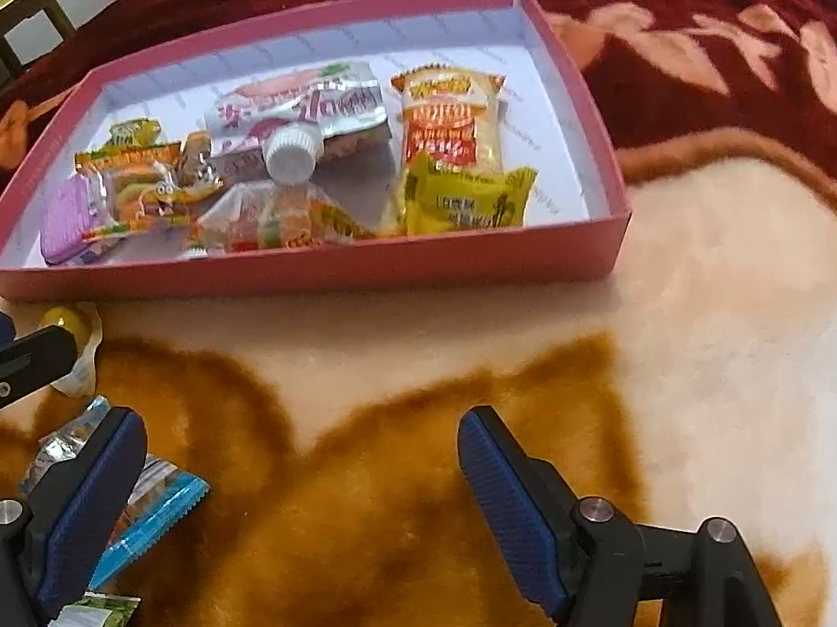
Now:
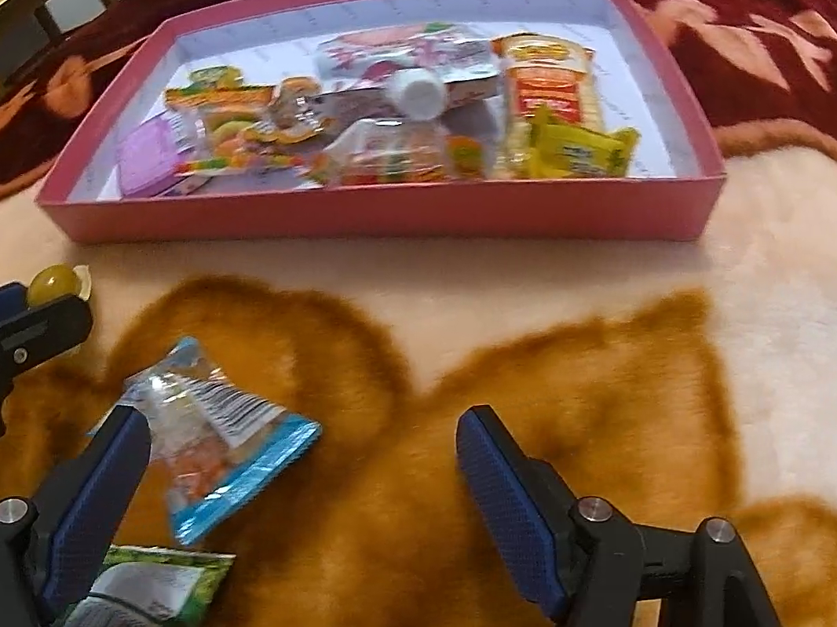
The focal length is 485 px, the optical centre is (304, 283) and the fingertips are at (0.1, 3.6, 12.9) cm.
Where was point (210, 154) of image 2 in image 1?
[113, 220]
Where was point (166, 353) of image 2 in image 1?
[81, 412]
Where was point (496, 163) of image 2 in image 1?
[385, 213]
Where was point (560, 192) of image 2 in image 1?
[437, 248]
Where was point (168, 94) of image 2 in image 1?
[77, 159]
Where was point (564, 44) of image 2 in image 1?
[468, 75]
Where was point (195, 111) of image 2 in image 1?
[99, 176]
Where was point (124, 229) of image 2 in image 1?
[44, 292]
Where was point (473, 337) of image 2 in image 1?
[353, 396]
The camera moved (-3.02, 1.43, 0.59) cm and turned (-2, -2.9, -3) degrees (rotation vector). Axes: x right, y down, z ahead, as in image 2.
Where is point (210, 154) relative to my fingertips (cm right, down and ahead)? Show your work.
Match in image 1: (113, 220)
Lens distortion: too large to triangulate
Depth ≈ 19.5 cm
Right of the camera ≈ -3.9 cm
Down from the camera ≈ -5.4 cm
Offset = (right, down, depth) − fingertips = (-3.9, -5.4, 19.5) − (0.1, 3.6, 12.9) = (-4.0, -9.0, 6.6) cm
Between the fingers? no
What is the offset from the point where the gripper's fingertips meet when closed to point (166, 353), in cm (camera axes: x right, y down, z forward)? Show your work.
Match in image 1: (81, 412)
Lens distortion: too large to triangulate
Depth ≈ 17.1 cm
Right of the camera ≈ -5.1 cm
Down from the camera ≈ 2.6 cm
Offset = (right, down, depth) − fingertips = (-5.1, 2.6, 17.1) − (0.1, 3.6, 12.9) = (-5.2, -1.0, 4.2) cm
Between the fingers? no
